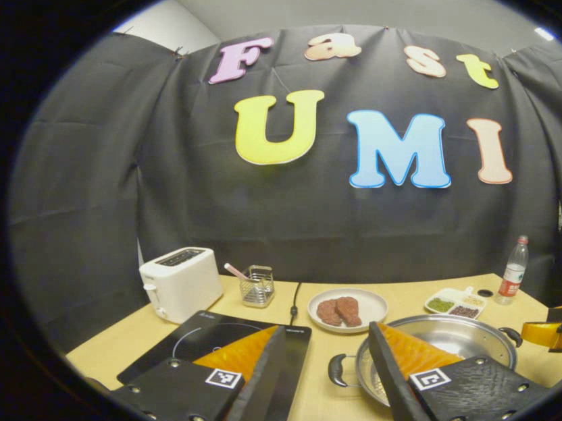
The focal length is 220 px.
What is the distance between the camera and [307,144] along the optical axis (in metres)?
0.72

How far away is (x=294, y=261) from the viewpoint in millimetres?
774

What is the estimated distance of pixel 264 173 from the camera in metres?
0.77

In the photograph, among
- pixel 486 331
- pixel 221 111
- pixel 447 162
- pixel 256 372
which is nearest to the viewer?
pixel 256 372

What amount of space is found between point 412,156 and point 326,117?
1.136ft

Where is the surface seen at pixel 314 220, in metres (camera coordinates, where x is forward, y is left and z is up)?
(0.741, -0.115, -0.041)

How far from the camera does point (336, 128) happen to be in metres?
0.70

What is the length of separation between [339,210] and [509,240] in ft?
2.57

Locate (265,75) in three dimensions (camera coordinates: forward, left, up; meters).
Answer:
(0.765, 0.108, 0.656)

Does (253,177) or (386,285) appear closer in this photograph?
(386,285)

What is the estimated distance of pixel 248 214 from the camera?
80.2 centimetres

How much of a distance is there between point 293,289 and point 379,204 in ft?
1.45

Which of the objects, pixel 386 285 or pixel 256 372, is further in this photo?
pixel 386 285

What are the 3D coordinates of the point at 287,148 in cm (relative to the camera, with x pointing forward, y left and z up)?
(74.4, -1.6, 25.0)

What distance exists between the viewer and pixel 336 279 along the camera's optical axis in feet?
2.42

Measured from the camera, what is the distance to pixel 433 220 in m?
0.62

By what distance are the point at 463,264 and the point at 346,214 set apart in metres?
0.53

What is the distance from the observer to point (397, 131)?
2.106ft

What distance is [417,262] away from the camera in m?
0.65

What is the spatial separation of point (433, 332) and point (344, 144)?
2.260ft

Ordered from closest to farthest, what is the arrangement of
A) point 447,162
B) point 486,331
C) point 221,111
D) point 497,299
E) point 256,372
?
point 256,372 < point 486,331 < point 497,299 < point 447,162 < point 221,111

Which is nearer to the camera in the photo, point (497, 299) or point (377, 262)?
point (497, 299)

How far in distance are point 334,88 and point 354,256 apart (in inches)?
28.61
